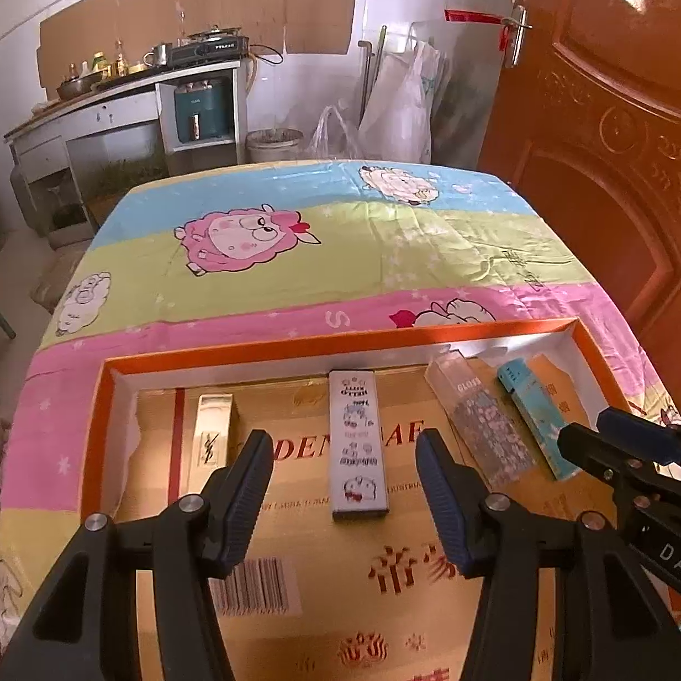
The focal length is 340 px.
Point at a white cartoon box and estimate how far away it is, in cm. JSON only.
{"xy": [359, 444], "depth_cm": 15.4}
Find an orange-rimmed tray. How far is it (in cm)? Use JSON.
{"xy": [295, 346], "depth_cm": 17.0}
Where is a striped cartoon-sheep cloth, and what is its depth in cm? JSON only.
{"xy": [295, 251], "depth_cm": 26.6}
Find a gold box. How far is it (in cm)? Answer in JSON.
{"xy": [212, 438], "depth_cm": 14.3}
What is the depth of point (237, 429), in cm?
16.3
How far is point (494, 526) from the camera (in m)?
0.07
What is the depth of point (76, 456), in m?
0.14
